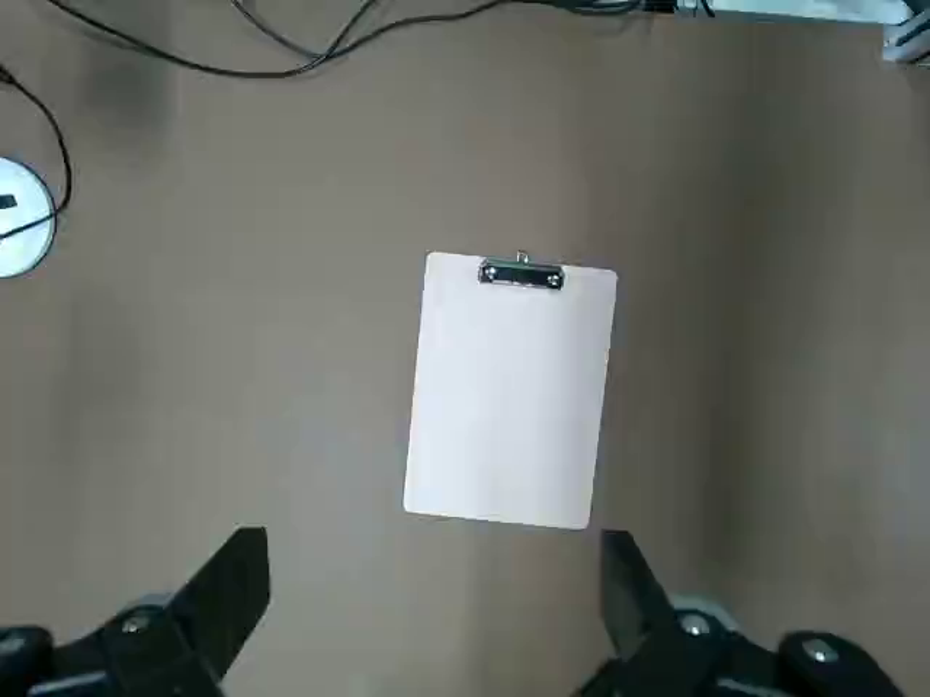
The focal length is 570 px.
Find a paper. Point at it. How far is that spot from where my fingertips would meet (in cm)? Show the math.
Where the fingertips would meet: pixel (437, 539), depth ≈ 15.6 cm
Paper: pixel (512, 356), depth ≈ 66.5 cm
Ahead = object depth − fingertip depth = 66.5 − 15.6 = 50.9 cm
Right of the fingertips ≈ 6.1 cm
Down from the fingertips ≈ -5.1 cm
Distance = √(ahead² + right² + down²) = √(50.9² + 6.1² + (-5.1)²) = 51.5 cm
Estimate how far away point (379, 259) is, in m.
0.66
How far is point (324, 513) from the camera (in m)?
0.68
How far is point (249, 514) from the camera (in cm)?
67.8
